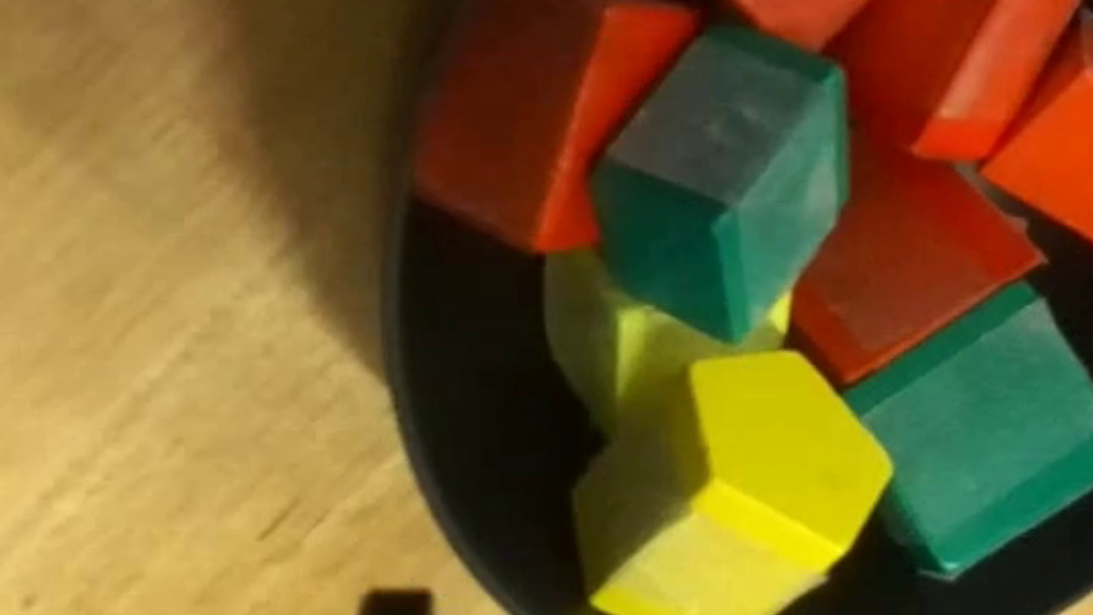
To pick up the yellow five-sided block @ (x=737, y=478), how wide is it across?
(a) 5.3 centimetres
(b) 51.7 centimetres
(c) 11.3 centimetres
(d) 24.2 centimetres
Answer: (a) 5.3 centimetres
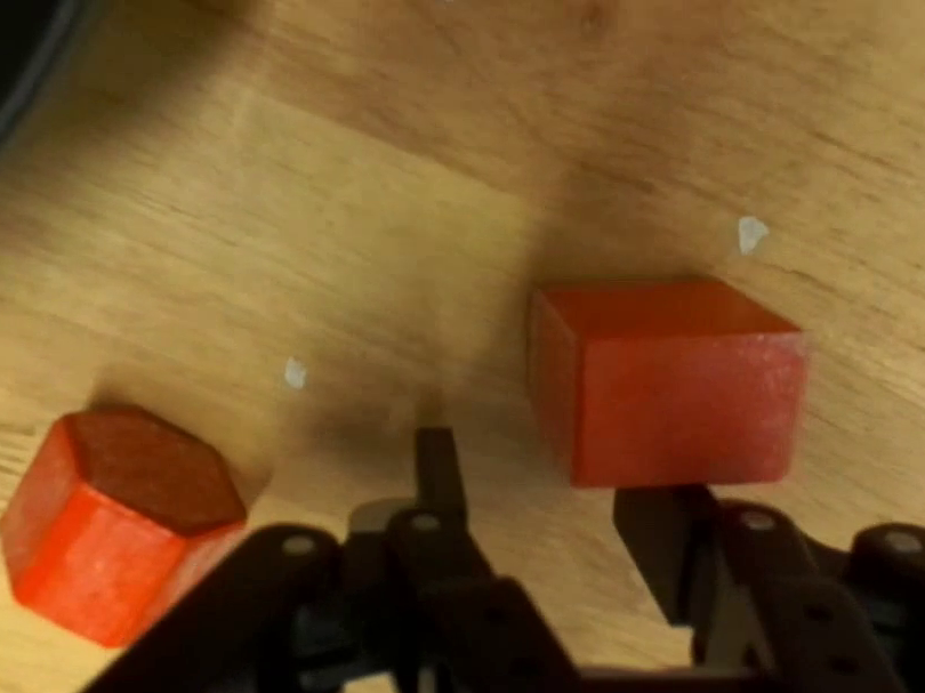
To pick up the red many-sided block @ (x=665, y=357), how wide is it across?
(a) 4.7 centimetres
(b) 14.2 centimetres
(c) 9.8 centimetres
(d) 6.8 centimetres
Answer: (a) 4.7 centimetres
